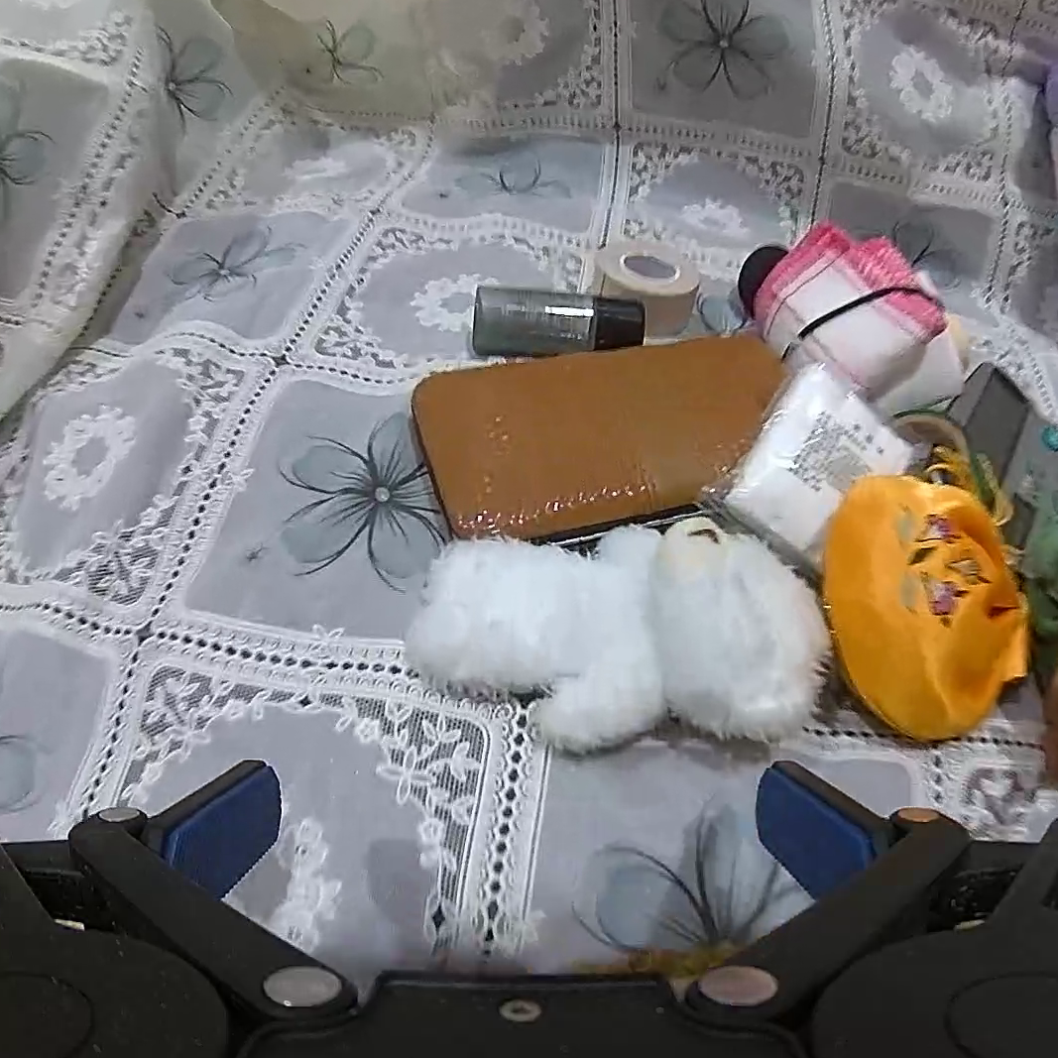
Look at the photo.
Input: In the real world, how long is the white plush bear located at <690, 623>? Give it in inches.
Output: 4.5 inches
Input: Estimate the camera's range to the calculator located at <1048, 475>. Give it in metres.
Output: 0.259 metres
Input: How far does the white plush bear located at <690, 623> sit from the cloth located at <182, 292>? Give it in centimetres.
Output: 29.5 centimetres
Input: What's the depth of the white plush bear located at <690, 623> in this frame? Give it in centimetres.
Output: 17.9 centimetres
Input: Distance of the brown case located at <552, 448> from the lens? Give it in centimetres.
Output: 24.0 centimetres
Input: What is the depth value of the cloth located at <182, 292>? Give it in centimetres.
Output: 31.5 centimetres
